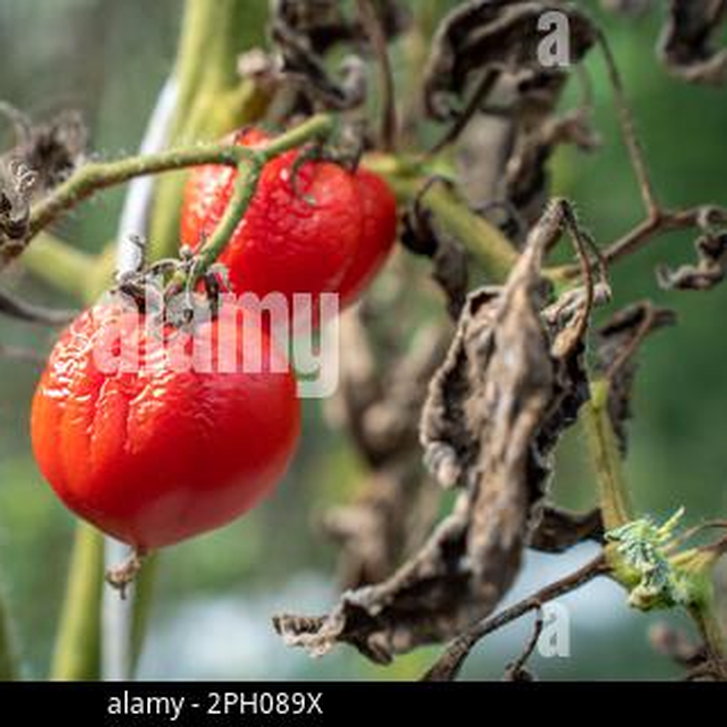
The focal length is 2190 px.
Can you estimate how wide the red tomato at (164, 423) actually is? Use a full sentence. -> Edge to edge, the red tomato at (164, 423) spans 0.055 m.
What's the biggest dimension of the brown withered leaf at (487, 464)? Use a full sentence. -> Lengthwise, the brown withered leaf at (487, 464) comes in at around 0.092 m.
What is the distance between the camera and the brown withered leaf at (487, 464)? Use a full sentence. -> The camera depth at the brown withered leaf at (487, 464) is 0.411 m.
